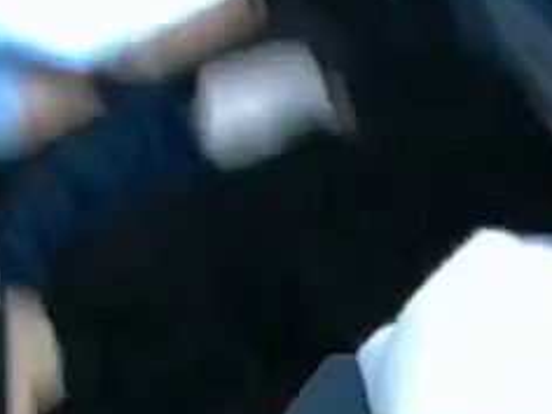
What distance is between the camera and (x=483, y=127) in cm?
49.7

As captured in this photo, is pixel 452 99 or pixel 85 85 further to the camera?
pixel 85 85

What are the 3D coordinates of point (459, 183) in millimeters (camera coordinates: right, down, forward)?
(116, -14, 479)

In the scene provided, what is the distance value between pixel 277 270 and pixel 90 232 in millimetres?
187

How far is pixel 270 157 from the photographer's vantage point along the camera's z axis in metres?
0.564

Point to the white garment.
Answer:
[466,340]

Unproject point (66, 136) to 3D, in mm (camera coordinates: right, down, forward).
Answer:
(-189, -63, 696)

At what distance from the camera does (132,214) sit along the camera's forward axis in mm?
601

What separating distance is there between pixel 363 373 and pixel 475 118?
16.92 inches

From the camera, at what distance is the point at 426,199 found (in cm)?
48.3

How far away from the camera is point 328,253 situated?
1.609 feet

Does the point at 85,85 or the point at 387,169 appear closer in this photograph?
the point at 387,169

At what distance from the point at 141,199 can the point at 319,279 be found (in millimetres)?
188

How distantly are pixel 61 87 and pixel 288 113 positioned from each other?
0.895ft

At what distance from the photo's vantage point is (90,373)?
0.536m

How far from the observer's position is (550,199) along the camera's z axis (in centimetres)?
45.4

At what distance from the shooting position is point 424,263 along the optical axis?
45.7cm
